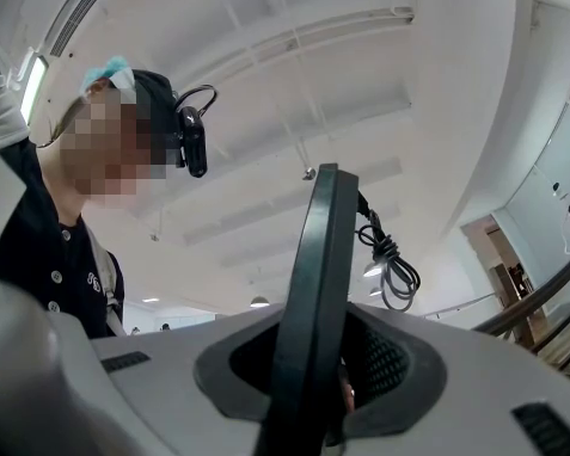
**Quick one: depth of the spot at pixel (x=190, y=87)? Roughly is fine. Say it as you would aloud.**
Six feet.

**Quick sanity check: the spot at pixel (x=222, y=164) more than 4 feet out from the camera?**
Yes.

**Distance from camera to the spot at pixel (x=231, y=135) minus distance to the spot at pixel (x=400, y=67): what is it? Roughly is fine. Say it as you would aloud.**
Three feet.

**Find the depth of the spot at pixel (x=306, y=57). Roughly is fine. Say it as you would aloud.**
Five feet.

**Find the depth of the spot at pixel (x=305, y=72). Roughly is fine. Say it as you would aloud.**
Six feet.

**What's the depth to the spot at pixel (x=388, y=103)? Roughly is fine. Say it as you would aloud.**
Seven feet.

